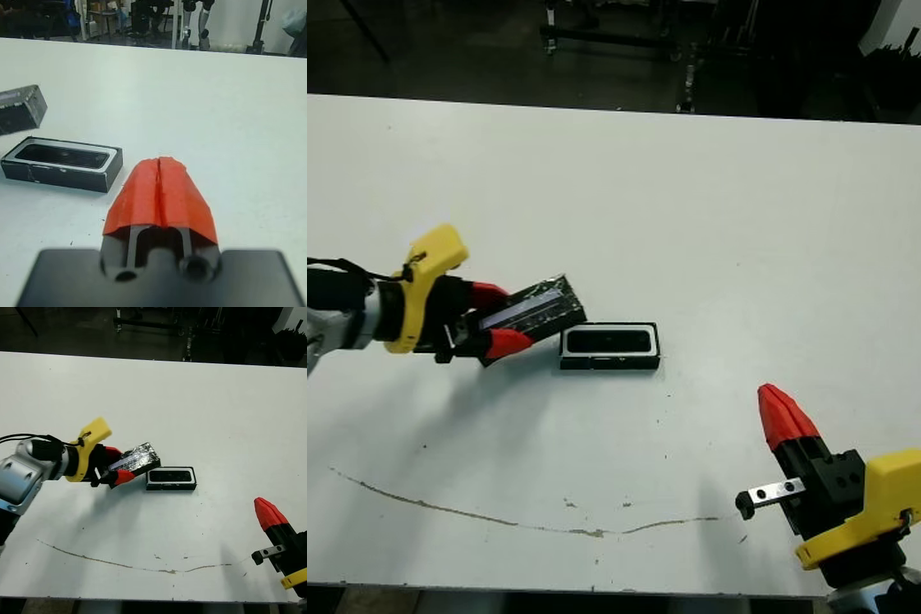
How much farther from the viewer is pixel (175, 46) than pixel (285, 206)? [millimetres] No need to be exact. Answer in JSON. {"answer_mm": 3231}
Could you estimate how far pixel (267, 176) is from the camera? [millimetres] No need to be exact. Answer in JSON. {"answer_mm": 259}
the depth at pixel (102, 150)? [millimetres] No need to be exact. Answer in JSON. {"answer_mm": 259}
How much distance separates the camera from pixel (297, 98)? [millimetres] No need to be exact. Answer in JSON. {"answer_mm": 428}
Pixel (222, 41) is how far from the camera? [millimetres] No need to be exact. Answer in JSON. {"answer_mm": 3561}
Checking: how far is pixel (256, 78) from my camera right now? [millimetres] No need to be exact. Answer in JSON. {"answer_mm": 506}
